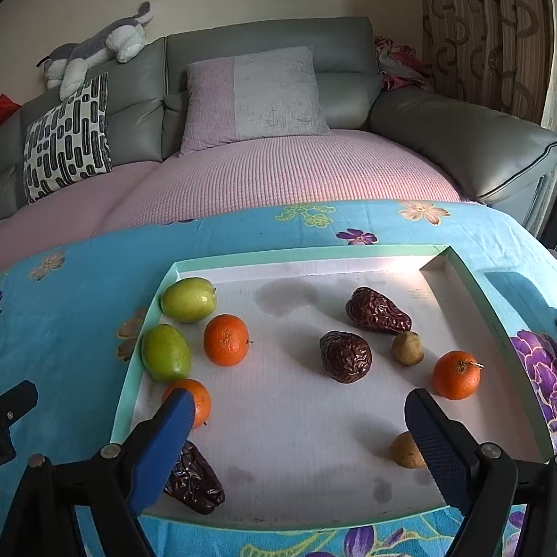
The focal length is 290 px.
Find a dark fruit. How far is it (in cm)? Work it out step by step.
Pixel: (368, 308)
Endpoints: (372, 329), (387, 298)
Apparent span = sqrt((387 - 372)^2 + (329 - 298)^2) = 34 px
True span ≈ 2.8 cm
Depth = focal length * true span / apparent span = 290 * 2.8 / 34 = 23.9 cm
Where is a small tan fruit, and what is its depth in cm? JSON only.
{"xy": [402, 451], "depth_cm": 14.9}
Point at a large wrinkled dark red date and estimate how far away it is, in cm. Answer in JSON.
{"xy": [193, 483], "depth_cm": 14.0}
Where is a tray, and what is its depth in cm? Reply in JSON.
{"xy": [295, 445], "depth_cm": 17.5}
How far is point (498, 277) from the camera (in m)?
0.272
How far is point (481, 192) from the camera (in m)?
0.432
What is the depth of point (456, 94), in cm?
78.0
